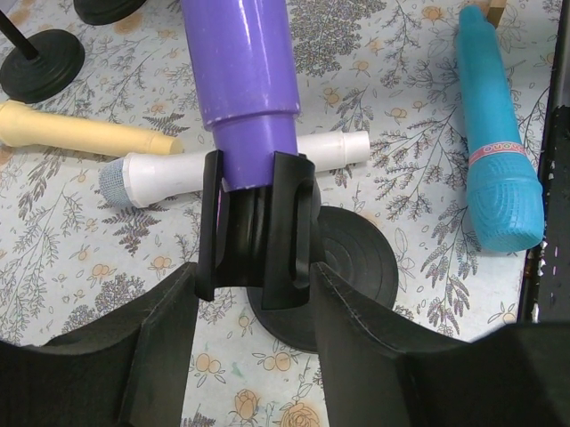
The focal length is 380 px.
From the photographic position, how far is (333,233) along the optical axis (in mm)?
291

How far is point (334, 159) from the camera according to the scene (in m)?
0.316

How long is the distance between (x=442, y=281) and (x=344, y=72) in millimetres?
219

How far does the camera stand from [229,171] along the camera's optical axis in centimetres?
13.3

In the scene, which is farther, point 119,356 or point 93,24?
point 93,24

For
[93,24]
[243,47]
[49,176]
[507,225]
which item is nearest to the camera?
[243,47]

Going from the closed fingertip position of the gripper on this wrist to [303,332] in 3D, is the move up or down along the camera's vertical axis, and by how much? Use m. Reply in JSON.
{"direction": "down", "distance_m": 0.065}

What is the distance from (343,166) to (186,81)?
0.689 ft

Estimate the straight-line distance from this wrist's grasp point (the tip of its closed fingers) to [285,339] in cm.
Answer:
14.4

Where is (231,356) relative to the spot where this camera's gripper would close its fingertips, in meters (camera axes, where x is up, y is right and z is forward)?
(-0.086, -0.029, 0.133)

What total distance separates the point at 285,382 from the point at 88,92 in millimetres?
387

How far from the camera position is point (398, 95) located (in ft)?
1.170

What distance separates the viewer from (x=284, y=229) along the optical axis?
0.129 metres

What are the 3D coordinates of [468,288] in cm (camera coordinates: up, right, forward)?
(-5.3, 12.9, 27.5)

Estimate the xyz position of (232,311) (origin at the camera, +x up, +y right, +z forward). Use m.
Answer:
(-0.077, -0.041, 0.296)

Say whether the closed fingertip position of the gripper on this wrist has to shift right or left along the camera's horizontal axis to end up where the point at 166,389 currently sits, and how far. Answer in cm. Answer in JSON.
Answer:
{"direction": "left", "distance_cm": 1.8}

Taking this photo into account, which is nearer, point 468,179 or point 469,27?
point 468,179

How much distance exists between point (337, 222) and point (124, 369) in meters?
0.244

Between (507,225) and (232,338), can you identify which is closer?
(507,225)

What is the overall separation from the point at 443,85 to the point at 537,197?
5.71 inches

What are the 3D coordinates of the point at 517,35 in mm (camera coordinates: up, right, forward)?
(164, 212, 363)

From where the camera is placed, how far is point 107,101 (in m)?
0.424

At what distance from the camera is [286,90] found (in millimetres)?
133

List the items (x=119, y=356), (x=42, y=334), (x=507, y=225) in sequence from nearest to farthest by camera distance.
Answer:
(x=119, y=356) < (x=507, y=225) < (x=42, y=334)

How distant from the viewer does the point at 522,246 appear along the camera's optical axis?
10.28 inches

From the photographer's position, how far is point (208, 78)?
0.131 meters

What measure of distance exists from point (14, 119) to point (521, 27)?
0.504m
